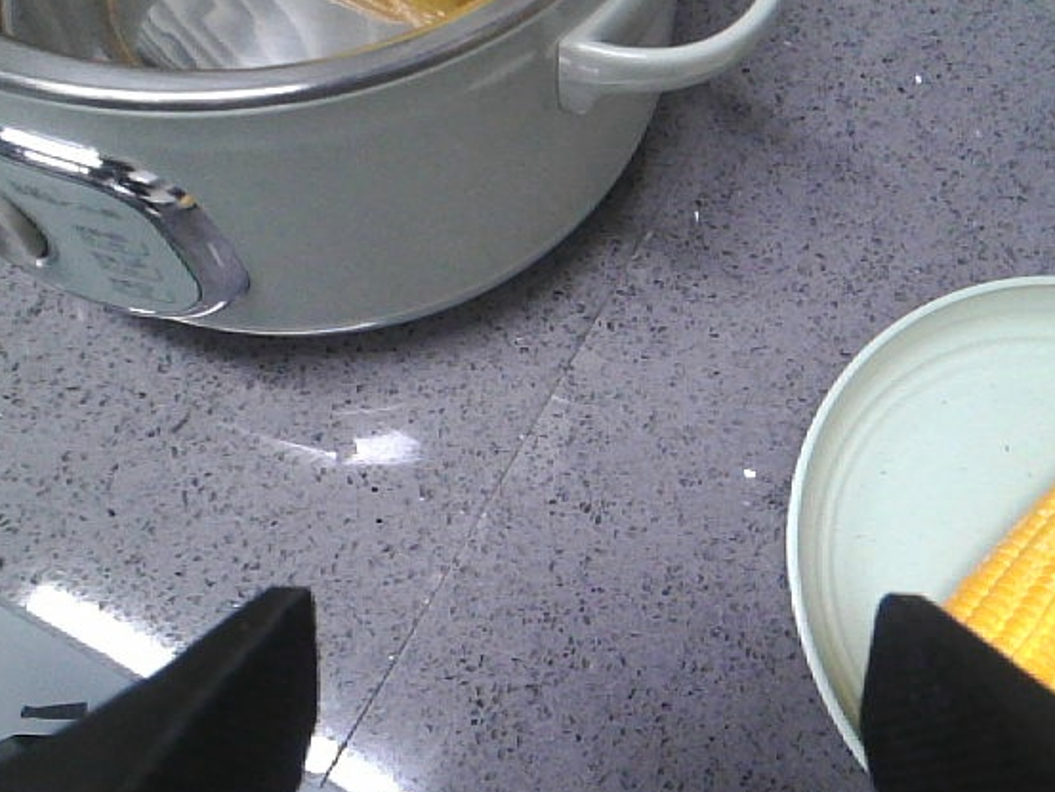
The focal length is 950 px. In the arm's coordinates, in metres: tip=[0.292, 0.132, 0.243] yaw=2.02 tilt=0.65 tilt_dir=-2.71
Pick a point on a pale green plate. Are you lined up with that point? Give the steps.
Pale green plate: at (905, 476)
Going straight down, the gripper lands at: (573, 686)
Gap right in the picture ≈ 0.109 m
Gap up in the picture ≈ 0.070 m
Picture right, in the arm's axes = (cos(yaw), sin(yaw)) = (cos(2.02), sin(2.02)) = (-0.434, 0.901)
Picture up, in the arm's axes = (-sin(yaw), cos(yaw)) = (-0.901, -0.434)
Move = gap right × picture right + gap up × picture up = 0.109 × (-0.434, 0.901) + 0.070 × (-0.901, -0.434) = (-0.110, 0.068) m
Target = tip + move = (0.292, 0.132) + (-0.110, 0.068) = (0.182, 0.200) m
Distance to move = √((-0.110)² + 0.068²) = 0.129 m
Lined up (within 0.02 m)? 0.129 ≥ 0.02, so no
